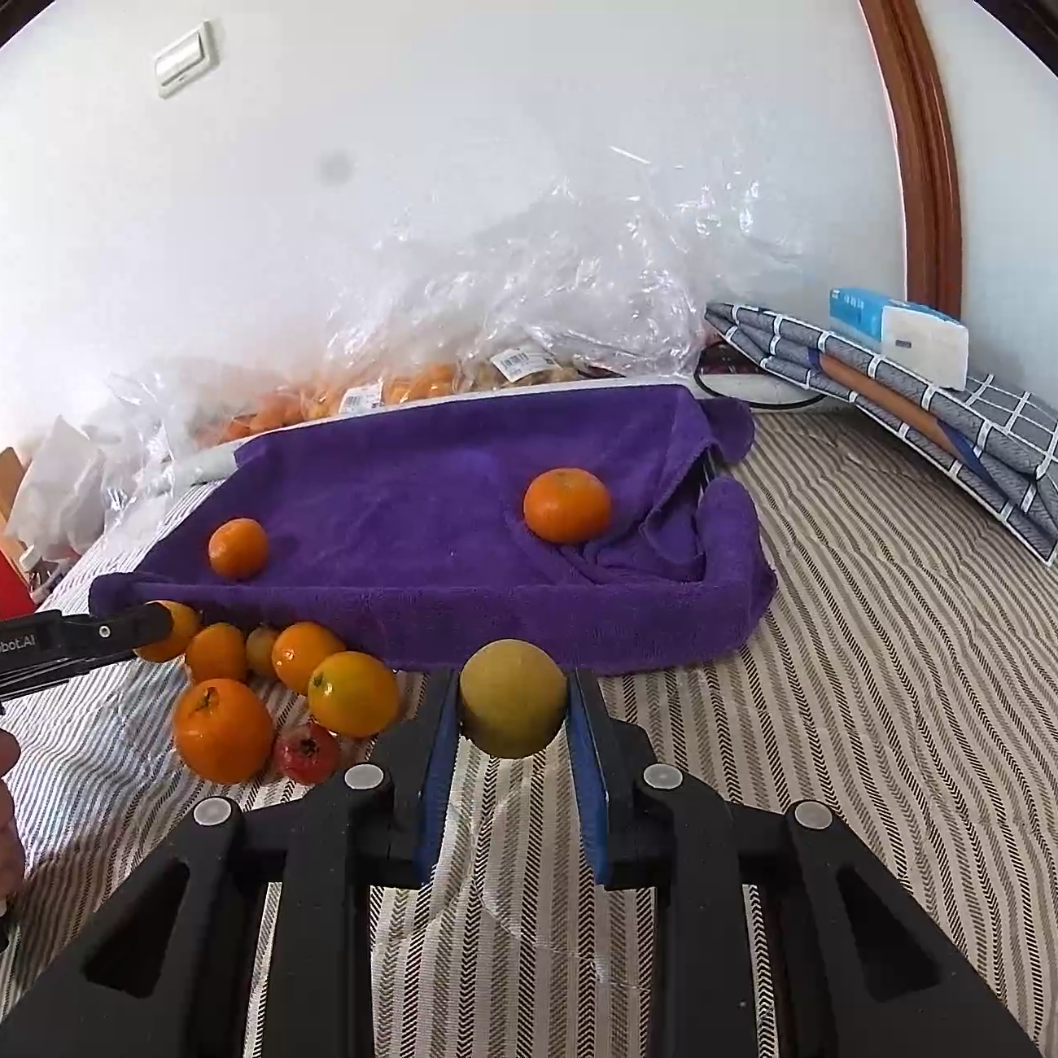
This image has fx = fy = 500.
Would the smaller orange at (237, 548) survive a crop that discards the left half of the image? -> No.
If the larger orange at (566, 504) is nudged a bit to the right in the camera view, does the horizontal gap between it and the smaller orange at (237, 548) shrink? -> No.
